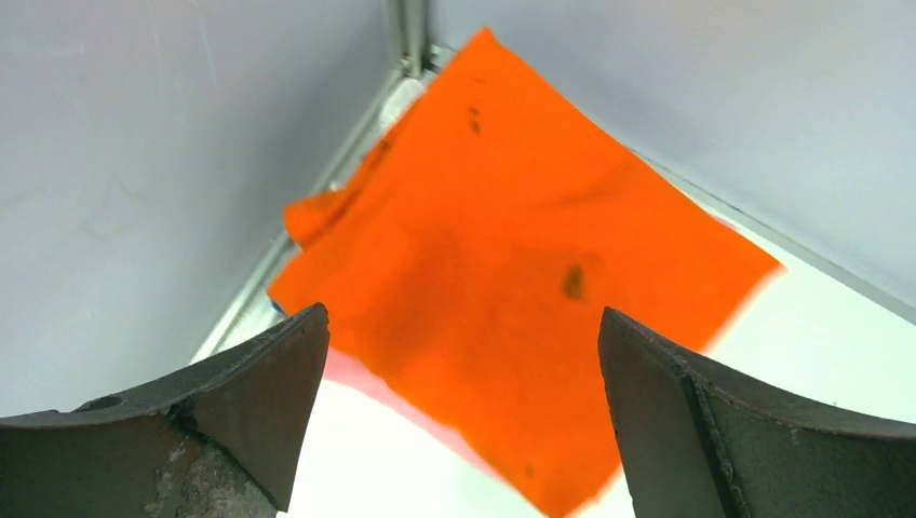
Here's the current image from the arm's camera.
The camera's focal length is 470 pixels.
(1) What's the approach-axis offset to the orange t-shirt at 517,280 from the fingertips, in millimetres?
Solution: About 91 millimetres along the axis.
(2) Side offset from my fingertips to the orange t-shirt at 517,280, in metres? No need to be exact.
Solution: It's 0.03 metres right.
